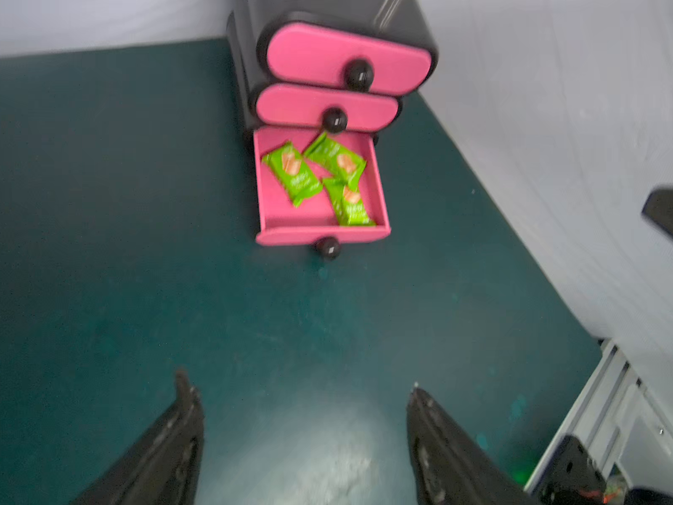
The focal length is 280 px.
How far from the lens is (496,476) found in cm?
6.9

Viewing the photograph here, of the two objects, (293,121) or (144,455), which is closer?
(144,455)

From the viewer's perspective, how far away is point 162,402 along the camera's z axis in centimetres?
24.8

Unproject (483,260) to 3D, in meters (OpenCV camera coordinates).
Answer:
(0.236, 0.011, 0.491)

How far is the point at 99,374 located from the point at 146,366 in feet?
0.12

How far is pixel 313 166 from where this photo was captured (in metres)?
0.39

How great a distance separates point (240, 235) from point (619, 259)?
58.2 centimetres

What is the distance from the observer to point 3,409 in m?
0.20

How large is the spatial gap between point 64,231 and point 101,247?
1.44 inches

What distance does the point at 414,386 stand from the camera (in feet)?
1.20

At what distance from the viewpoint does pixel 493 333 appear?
448mm

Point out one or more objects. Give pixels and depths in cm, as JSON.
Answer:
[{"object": "open bottom drawer", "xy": [286, 234], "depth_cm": 32.7}]

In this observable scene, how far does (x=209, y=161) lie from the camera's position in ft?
1.13

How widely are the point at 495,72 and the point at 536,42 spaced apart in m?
0.06

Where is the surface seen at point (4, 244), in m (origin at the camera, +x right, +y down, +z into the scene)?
(-0.311, -0.006, 0.232)

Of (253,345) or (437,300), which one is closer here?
(253,345)

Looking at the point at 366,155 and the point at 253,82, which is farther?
the point at 366,155

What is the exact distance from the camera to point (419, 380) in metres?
0.37
